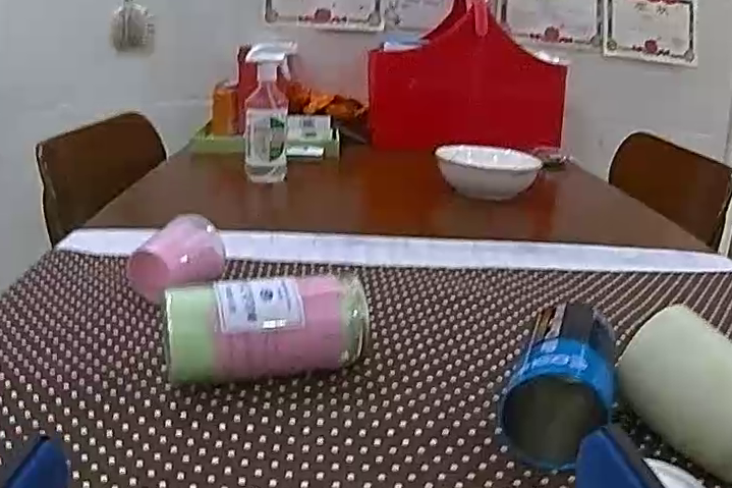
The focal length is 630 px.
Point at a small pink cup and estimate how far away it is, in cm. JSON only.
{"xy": [178, 257], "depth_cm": 52.6}
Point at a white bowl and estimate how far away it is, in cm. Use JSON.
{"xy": [489, 170], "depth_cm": 88.1}
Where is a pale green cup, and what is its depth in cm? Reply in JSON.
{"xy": [702, 394], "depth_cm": 31.2}
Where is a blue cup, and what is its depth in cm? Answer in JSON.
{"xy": [555, 389], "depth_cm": 32.8}
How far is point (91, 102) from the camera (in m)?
1.435
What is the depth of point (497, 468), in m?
0.343
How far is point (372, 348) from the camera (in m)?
0.477
